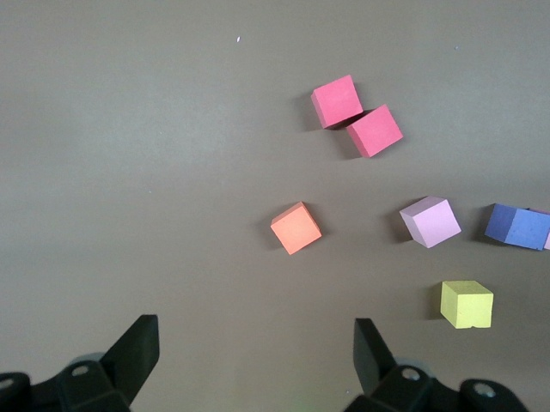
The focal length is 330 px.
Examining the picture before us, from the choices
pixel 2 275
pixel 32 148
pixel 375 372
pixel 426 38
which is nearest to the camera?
pixel 375 372

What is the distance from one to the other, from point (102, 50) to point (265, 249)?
446 mm

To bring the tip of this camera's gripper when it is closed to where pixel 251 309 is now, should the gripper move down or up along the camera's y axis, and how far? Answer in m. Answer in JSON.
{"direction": "down", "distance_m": 0.128}

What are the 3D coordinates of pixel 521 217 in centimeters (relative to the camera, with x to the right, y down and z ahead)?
(39.2, 1.3, 53.1)

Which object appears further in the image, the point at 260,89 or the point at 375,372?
the point at 260,89

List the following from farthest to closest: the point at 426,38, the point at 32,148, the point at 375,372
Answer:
the point at 32,148 > the point at 426,38 > the point at 375,372

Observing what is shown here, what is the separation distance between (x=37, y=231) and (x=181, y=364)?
0.375 meters

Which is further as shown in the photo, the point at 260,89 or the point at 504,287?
the point at 504,287

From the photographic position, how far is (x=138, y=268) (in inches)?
24.63

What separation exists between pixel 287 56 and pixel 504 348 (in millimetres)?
673

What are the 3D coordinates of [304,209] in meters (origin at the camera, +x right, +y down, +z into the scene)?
(0.043, -0.001, 0.538)

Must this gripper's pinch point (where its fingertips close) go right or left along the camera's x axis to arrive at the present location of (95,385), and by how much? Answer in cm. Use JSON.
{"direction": "left", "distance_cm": 4.2}

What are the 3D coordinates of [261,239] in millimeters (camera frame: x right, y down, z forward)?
(-29, 54, 610)

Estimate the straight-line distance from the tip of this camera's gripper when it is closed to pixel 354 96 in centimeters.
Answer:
43.6

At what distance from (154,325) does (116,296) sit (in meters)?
0.565

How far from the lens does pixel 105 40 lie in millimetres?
562

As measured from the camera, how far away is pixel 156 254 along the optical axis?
0.621 meters

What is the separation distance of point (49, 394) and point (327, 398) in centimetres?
66.6

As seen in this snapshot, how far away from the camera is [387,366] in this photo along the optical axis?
11.4cm

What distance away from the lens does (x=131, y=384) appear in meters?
0.125

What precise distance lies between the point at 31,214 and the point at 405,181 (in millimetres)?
687

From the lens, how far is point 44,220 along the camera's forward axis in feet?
2.020

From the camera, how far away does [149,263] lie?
0.624 meters

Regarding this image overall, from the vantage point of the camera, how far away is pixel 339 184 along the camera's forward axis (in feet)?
1.938

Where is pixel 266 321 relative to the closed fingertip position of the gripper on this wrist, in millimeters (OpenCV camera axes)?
(-10, 152, 472)

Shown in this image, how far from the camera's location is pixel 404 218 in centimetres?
57.9

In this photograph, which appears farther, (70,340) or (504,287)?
(70,340)
